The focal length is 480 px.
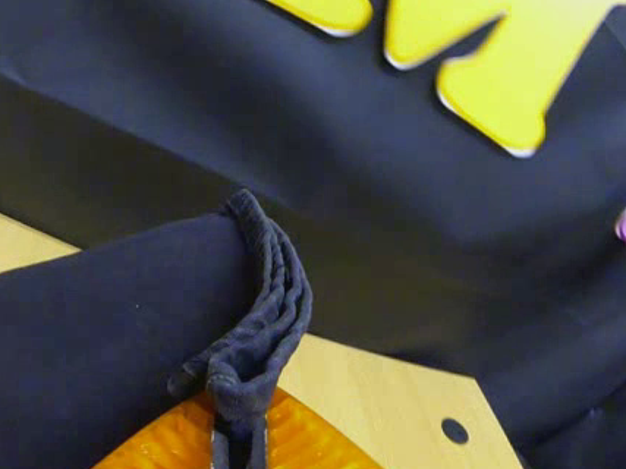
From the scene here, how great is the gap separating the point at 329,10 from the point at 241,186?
0.635 feet

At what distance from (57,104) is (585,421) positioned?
1025mm

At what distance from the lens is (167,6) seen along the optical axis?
0.321 meters

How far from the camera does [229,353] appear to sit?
4.96 inches

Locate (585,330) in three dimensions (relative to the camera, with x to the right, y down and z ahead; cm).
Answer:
(47.1, 19.0, 69.3)

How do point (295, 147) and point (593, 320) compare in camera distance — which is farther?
point (593, 320)

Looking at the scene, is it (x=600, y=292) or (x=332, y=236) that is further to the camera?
(x=600, y=292)

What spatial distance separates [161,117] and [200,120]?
0.109 feet

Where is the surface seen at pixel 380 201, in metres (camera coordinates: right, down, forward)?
(0.067, -0.036, 0.459)

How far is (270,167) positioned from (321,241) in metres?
0.109

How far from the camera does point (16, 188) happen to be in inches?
16.01

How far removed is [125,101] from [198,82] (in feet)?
0.217

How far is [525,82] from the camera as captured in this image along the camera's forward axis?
40.8cm

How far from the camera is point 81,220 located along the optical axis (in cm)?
43.6

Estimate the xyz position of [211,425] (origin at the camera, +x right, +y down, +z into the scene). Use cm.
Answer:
(-2.5, 5.7, 11.2)

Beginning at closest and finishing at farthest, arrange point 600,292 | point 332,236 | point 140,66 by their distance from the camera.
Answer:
point 140,66 < point 332,236 < point 600,292

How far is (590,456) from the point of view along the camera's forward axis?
2.418 feet

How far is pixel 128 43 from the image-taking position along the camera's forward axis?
33.3 cm

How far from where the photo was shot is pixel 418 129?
0.421m

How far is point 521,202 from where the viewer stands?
50.6 cm

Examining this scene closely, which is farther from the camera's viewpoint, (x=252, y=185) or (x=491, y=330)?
(x=491, y=330)

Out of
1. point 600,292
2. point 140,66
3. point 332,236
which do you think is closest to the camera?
point 140,66

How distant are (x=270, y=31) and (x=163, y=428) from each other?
1.123 feet
